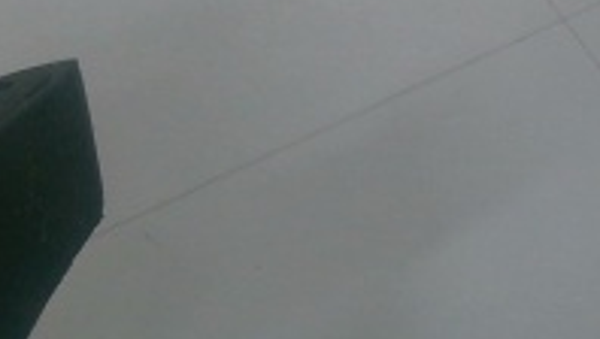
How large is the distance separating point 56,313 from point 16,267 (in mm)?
114

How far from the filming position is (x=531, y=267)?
0.192 m

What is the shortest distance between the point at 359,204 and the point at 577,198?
0.070 meters

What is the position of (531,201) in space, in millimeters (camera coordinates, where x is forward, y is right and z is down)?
(200, 73, 10)

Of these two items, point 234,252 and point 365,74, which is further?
point 365,74

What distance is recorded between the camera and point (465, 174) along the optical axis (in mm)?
203

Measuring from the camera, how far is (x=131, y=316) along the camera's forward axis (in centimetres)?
18.3

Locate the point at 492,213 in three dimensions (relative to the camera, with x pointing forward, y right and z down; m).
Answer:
(0.198, 0.059, 0.014)

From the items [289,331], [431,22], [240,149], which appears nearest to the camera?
[289,331]

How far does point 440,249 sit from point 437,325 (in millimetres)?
22

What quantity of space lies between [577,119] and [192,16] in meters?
0.133

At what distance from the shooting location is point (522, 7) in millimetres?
229

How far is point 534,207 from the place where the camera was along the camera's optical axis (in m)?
0.199

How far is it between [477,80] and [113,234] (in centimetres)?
12.4

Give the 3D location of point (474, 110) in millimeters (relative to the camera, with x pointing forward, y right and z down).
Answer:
(212, 58, -19)

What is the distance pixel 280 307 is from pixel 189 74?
0.260 ft

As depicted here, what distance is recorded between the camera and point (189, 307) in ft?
0.603

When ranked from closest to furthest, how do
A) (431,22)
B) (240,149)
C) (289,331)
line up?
(289,331) < (240,149) < (431,22)

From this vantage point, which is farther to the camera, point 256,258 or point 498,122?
point 498,122

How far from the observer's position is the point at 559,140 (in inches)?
8.22

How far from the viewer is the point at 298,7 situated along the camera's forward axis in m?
0.224

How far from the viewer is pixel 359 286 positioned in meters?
0.188
